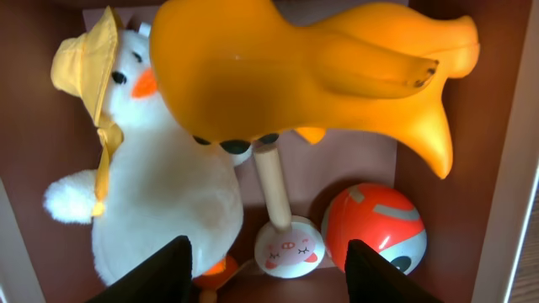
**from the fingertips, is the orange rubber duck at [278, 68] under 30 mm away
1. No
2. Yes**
1

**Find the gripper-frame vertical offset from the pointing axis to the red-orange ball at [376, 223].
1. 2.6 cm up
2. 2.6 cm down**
2

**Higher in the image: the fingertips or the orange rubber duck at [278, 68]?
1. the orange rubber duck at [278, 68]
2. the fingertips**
1

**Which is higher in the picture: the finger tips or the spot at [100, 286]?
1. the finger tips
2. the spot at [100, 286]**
1

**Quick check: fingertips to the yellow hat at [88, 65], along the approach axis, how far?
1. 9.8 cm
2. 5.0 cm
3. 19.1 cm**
2

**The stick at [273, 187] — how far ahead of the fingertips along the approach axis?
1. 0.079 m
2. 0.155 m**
1

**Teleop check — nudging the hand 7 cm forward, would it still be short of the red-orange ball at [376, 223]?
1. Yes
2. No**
2

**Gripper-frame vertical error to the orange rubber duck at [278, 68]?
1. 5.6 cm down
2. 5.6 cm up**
2

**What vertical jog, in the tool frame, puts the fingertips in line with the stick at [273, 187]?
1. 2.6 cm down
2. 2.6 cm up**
1

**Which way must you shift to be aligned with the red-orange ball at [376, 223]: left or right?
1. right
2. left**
1

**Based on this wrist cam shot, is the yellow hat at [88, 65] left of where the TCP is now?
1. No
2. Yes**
2

